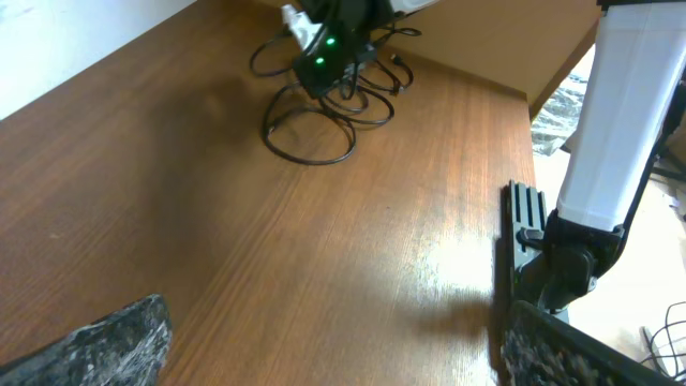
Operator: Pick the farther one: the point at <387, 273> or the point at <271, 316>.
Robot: the point at <387, 273>
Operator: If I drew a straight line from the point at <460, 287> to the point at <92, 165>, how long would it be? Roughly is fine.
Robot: 52 centimeters
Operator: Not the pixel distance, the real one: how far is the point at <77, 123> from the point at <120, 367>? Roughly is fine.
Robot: 58 centimeters
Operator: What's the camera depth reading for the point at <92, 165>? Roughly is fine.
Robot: 47 centimeters
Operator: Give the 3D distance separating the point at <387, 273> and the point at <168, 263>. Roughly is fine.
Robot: 27 centimeters
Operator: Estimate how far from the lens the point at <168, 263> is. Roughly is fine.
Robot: 41 centimeters
